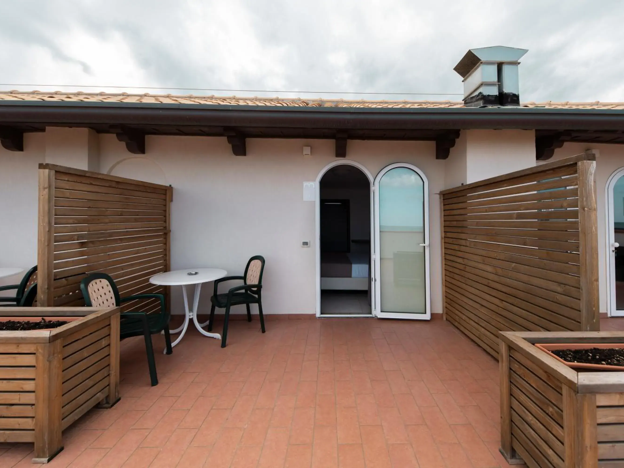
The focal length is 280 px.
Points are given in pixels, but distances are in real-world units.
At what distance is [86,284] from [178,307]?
1965 millimetres

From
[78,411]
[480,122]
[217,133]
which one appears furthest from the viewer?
[217,133]

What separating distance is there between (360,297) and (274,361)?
2946 millimetres

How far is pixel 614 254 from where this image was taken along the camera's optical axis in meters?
4.28

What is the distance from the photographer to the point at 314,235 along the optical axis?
4478mm

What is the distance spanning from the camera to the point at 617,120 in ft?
10.6

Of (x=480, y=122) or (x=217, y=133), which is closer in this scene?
(x=480, y=122)

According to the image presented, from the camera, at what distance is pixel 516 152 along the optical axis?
3726 mm

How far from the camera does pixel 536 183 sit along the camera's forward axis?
2343 millimetres

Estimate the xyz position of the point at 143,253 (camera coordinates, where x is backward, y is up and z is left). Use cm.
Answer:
(-389, -26, 227)

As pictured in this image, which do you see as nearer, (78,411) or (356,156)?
(78,411)

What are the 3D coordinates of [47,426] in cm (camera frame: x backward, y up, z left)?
(-181, -120, 163)

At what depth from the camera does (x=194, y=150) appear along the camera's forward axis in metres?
4.50

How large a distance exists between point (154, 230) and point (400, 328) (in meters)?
3.84

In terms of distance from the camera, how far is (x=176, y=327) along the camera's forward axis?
14.2 ft

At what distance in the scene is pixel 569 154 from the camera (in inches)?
172

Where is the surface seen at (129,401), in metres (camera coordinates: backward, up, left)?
(-2.44, -1.42, 1.53)

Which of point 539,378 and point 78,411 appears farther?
point 78,411

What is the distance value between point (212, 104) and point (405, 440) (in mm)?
3738

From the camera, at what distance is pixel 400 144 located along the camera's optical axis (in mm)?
4463

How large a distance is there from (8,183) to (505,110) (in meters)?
7.05

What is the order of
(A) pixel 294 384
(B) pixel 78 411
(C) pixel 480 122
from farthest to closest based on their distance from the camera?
(C) pixel 480 122 > (A) pixel 294 384 > (B) pixel 78 411

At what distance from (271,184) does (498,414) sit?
3845 mm
